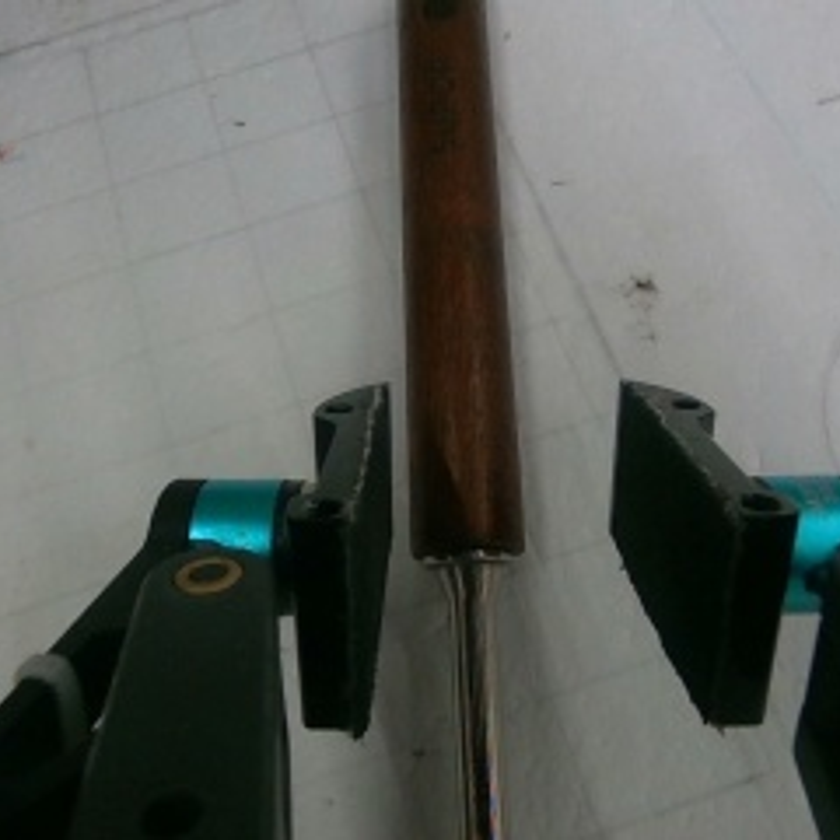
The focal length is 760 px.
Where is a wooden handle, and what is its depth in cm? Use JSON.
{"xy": [460, 369], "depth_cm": 11.8}
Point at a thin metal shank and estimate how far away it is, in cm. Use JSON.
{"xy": [467, 572], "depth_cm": 11.0}
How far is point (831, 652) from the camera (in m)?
0.066
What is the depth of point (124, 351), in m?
0.141
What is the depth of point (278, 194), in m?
0.151
